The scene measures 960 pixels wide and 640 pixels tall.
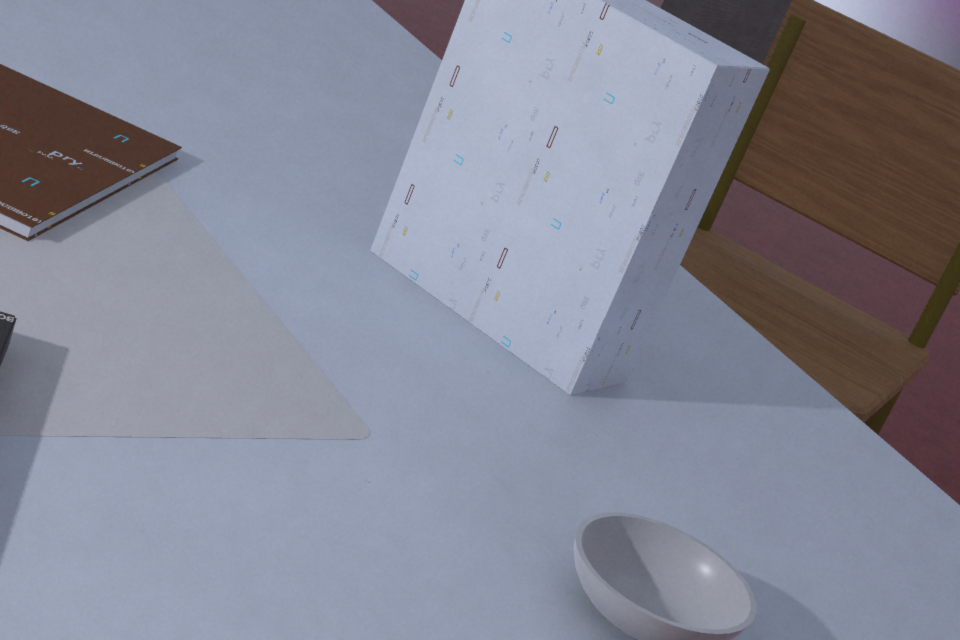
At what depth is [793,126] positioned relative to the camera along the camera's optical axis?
254.9cm

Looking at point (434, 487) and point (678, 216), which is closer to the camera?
point (434, 487)

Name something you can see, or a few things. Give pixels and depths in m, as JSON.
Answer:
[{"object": "bowl", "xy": [660, 580], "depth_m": 0.802}]

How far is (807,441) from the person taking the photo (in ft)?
3.415

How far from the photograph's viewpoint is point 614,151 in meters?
0.935

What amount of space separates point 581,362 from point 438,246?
12.3 centimetres

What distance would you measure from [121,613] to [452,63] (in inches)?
18.25

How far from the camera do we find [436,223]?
101.8 cm

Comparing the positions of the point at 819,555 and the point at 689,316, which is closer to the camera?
the point at 819,555

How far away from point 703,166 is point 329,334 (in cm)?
23.0

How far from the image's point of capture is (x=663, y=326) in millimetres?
1127

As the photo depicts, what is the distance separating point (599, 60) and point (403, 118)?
41.1cm

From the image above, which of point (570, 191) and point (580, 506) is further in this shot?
point (570, 191)

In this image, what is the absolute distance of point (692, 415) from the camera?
1010 mm

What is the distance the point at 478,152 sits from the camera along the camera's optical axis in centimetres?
99.3

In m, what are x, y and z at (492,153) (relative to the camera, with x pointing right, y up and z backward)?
(0.007, 0.098, -0.987)

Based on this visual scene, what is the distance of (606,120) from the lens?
36.85 inches

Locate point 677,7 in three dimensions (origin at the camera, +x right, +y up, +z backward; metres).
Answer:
(0.393, 0.621, -3.320)
